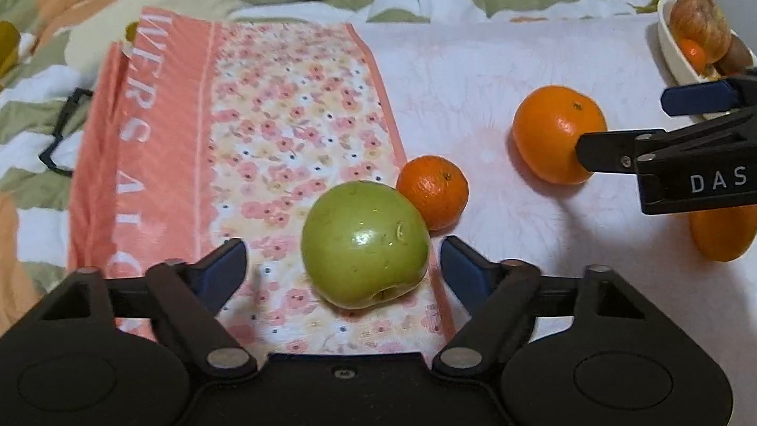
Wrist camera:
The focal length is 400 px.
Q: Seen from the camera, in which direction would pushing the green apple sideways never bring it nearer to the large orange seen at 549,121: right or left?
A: left
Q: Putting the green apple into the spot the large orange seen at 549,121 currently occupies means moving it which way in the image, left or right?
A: right
